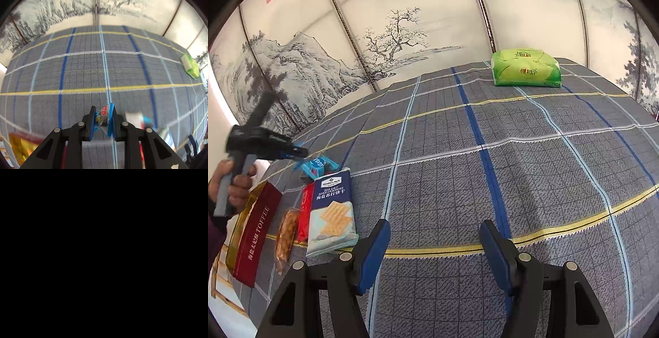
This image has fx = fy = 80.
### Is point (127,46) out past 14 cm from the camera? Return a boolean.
true

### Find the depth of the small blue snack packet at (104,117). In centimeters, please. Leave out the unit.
9.8

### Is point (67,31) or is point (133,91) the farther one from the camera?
point (67,31)

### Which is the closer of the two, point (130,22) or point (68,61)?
point (68,61)

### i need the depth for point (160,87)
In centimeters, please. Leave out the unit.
17.5

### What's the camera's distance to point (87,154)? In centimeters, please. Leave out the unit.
11.8

